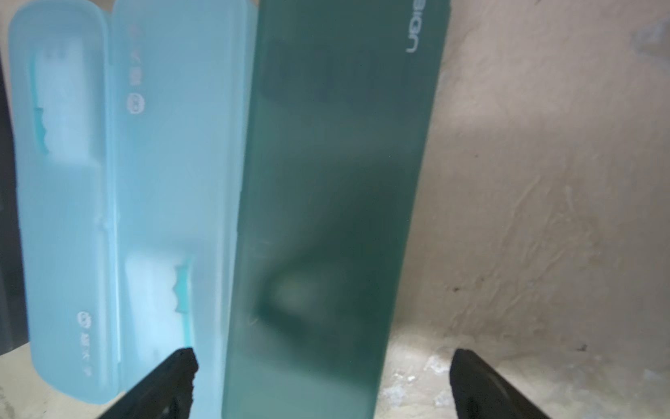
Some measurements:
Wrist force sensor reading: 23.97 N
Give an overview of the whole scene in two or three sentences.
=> Long plastic cases lie side by side on a scuffed, beige surface, with light blue translucent ones on the left and a dark green one to their right. The right side of the surface is mostly bare, with scratches and pale marks. Two dark gripper tips poke in from the bottom edge.
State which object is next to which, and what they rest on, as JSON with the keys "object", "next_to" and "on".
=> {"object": "dark green case", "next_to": "light blue translucent case", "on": "beige surface"}
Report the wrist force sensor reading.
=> 23.97 N
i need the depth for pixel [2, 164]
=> Around 6.7 inches
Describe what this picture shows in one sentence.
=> A close-up view shows a dark green case and light blue translucent plastic cases lying side by side on a worn beige surface, with dark gripper tips at the bottom edge.
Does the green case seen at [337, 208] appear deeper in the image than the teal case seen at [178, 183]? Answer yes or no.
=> No
